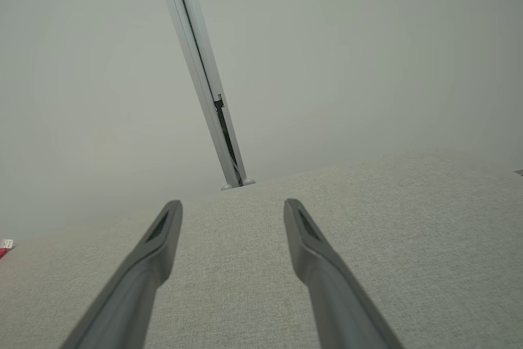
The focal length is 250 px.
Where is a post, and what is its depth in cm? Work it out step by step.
Pixel: (203, 83)
Edges: (194, 86), (220, 78)
Size in the image = sqrt((220 - 194)**2 + (86 - 78)**2) = 27 px
True size ~ 7.0 cm
Distance = focal length * true size / size in the image = 250 * 7.0 / 27 = 64.8 cm
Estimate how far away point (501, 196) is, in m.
0.285
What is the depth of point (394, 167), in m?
0.402
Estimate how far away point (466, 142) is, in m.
0.697
